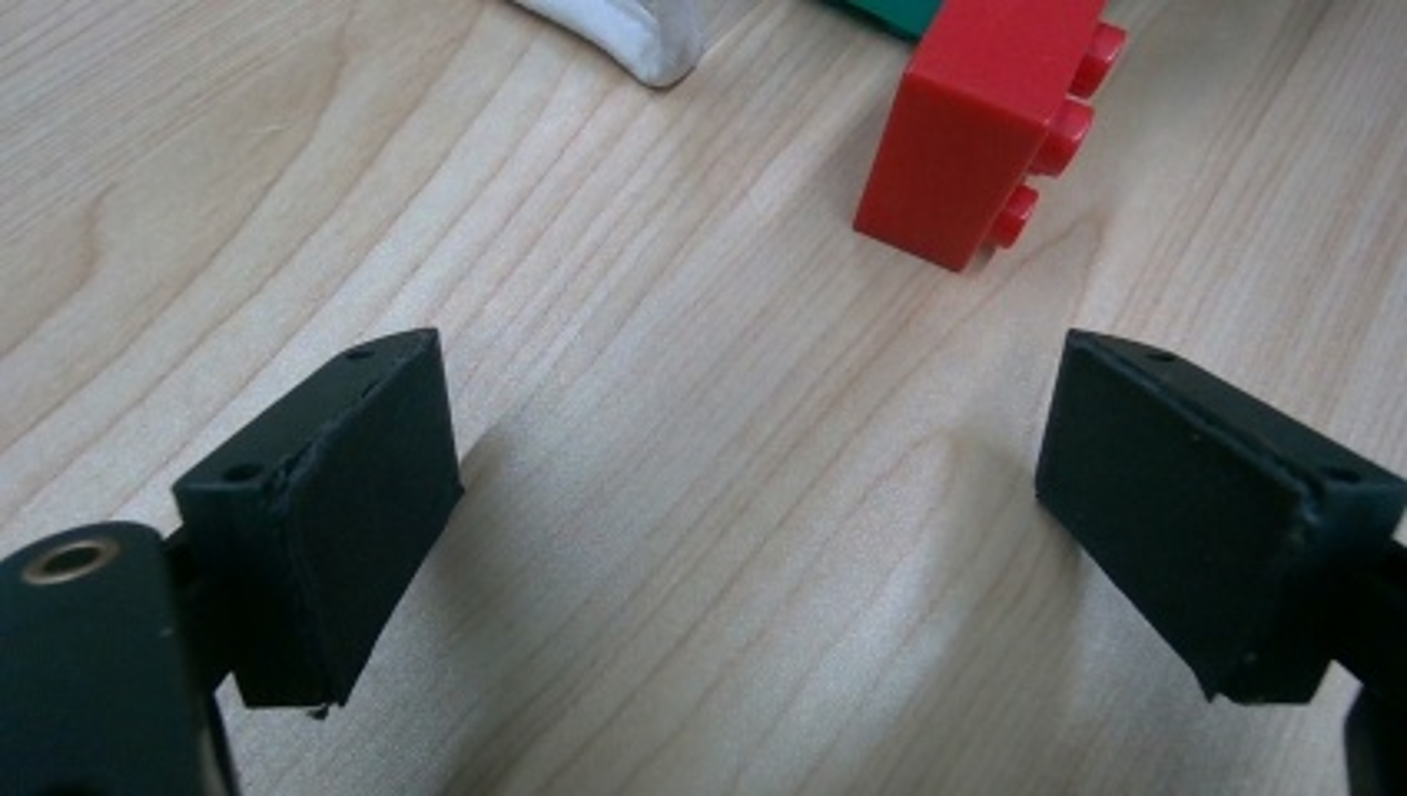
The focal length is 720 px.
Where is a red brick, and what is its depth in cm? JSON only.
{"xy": [977, 137], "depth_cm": 9.1}
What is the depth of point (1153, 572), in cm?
6.8
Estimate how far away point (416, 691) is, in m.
0.09
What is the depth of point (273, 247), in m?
0.11
